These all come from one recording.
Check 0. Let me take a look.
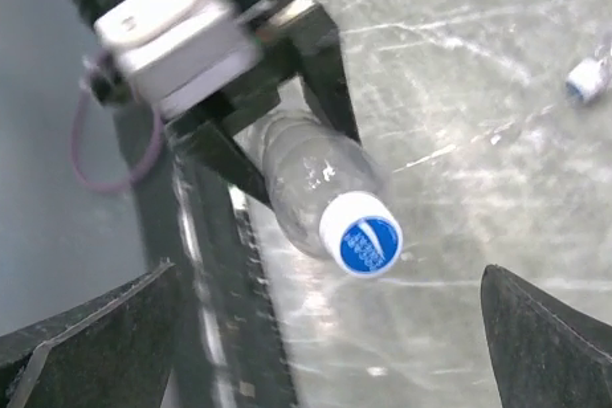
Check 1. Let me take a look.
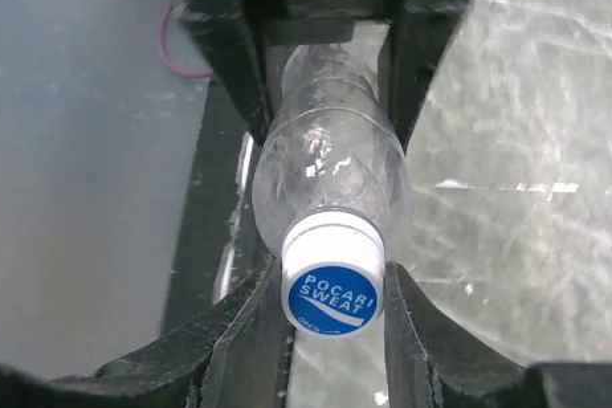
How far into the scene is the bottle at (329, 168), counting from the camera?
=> ~17.0 centimetres
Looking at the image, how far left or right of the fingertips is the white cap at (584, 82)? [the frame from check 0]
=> right 21.6 centimetres
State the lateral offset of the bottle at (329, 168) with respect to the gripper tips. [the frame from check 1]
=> left 0.2 centimetres
